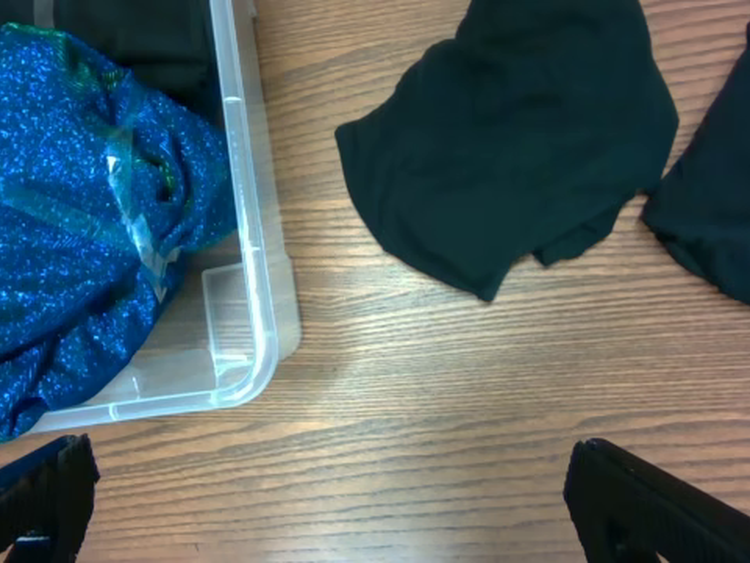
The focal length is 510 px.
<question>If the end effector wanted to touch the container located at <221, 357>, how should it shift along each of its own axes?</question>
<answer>left by 3.3 inches, then down by 5.6 inches, then forward by 10.0 inches</answer>
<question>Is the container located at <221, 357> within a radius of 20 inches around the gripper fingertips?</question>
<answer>yes</answer>
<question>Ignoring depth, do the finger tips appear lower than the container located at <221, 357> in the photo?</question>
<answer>yes</answer>
